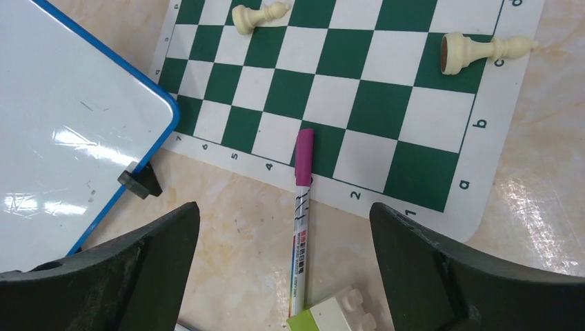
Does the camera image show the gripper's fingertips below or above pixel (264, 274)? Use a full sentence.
The gripper's fingertips appear above pixel (264, 274) in the camera image.
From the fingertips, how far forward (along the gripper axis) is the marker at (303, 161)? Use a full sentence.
Counting only the direction the gripper points, the marker at (303, 161) is ahead of the jaw tips by 2.5 inches.
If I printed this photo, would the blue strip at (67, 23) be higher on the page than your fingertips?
Yep.
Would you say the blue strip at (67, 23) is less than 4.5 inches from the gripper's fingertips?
nope
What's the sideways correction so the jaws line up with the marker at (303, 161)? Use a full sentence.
Measured sideways from the fingers, the position of the marker at (303, 161) is 0.5 inches to the right.
